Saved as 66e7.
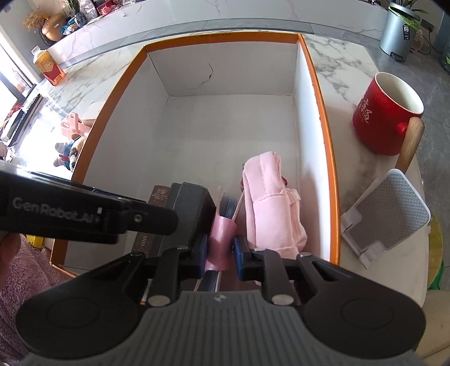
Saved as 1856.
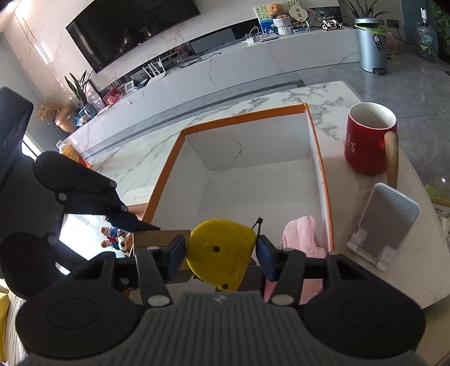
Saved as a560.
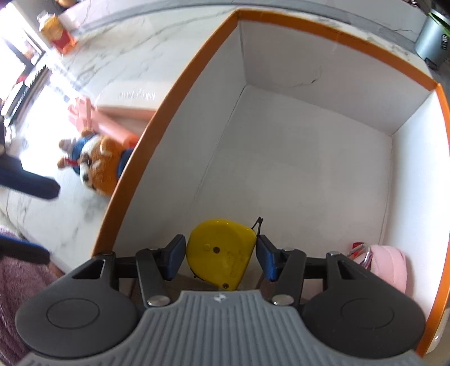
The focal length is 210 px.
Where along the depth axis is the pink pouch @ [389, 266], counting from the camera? 10.9 cm.
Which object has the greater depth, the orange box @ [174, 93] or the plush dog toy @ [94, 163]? The plush dog toy.
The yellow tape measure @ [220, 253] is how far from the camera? 12.4 cm.
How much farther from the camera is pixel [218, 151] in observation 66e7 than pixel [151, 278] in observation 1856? 22.6 cm.
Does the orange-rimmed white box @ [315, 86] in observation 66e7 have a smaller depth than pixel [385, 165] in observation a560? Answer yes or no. Yes.
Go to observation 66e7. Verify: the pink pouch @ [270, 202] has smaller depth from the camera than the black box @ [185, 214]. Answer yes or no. Yes.
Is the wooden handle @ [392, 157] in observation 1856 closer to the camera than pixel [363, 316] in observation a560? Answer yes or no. No.
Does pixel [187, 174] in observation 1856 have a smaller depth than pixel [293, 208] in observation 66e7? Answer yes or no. No.
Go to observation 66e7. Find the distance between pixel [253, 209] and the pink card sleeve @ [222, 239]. 3.0 cm.
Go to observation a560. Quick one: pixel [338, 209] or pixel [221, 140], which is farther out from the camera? Pixel [221, 140].
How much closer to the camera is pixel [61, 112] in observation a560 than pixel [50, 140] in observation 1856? 192.3 cm.
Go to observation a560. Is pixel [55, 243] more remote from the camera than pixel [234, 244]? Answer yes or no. Yes.
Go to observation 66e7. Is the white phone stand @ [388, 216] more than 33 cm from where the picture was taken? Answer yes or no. No.
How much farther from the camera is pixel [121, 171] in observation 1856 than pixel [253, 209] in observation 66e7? 49.3 cm.
